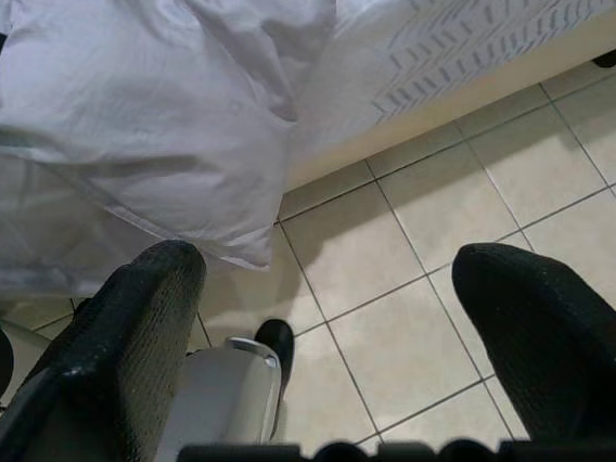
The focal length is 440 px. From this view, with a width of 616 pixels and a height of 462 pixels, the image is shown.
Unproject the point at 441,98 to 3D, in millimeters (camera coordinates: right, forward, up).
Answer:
(175, 572, 173)

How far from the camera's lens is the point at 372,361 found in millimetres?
715

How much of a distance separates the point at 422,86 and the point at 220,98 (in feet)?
0.944

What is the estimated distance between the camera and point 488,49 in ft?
1.634

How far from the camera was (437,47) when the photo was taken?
1.476 feet

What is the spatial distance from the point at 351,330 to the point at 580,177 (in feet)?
1.679

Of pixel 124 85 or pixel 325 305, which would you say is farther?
pixel 325 305

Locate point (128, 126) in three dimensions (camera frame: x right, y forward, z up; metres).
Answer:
(-0.114, 0.277, 0.067)

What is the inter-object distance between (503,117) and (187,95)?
71.2 centimetres

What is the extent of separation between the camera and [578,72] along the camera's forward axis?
2.811ft

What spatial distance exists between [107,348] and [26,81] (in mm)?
252

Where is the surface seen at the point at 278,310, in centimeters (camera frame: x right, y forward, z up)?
(-5.0, 73.0, -13.2)

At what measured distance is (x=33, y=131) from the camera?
0.853 ft

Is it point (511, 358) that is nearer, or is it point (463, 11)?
point (511, 358)

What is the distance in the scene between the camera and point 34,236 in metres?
0.375

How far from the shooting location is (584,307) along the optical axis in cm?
6.8

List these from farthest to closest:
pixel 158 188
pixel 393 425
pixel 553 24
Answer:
pixel 393 425
pixel 553 24
pixel 158 188

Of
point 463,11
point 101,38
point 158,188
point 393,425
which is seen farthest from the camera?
point 393,425

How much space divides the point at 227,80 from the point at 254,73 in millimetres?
24

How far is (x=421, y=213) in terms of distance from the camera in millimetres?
775

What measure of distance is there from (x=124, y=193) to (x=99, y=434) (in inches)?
10.50

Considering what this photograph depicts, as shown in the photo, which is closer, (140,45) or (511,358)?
(511,358)

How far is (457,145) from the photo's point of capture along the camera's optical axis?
0.807 m
